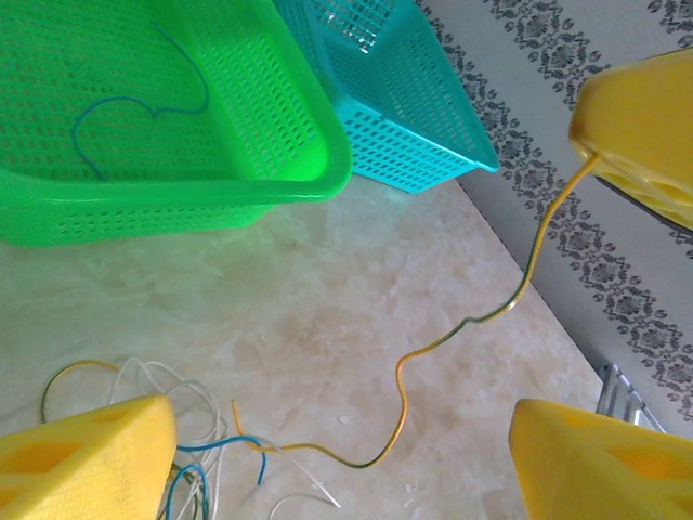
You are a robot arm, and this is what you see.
Is the spot at (650,238) or is the spot at (179,18) the farther one from the camera?

The spot at (650,238)

I want to know how far the spot at (26,368) is from the camera.

21.7 cm

Which is the closer of the two, the spot at (266,444) or the spot at (446,445)?

The spot at (266,444)

How far from the camera would you say the spot at (53,380) is?

22.1 cm

Estimate the camera's range to the spot at (669,323).

60.9 cm

